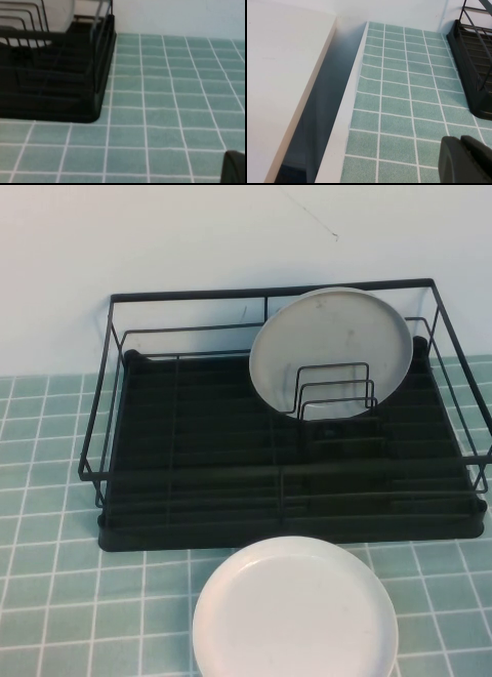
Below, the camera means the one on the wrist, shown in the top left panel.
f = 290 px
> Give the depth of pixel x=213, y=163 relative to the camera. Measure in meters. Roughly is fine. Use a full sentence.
From the lens, pixel x=213, y=163 is about 0.30 m away.
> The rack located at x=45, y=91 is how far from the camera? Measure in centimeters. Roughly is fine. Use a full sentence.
Looking through the camera, the rack located at x=45, y=91 is about 35 cm away.
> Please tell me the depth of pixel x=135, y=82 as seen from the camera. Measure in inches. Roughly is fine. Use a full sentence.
The camera is separated from pixel x=135, y=82 by 16 in.
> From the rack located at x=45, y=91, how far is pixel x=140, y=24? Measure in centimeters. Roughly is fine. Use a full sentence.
Taking depth into account, the rack located at x=45, y=91 and pixel x=140, y=24 are 23 cm apart.
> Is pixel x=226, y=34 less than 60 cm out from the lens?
Yes.
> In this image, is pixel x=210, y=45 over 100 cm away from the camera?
No.
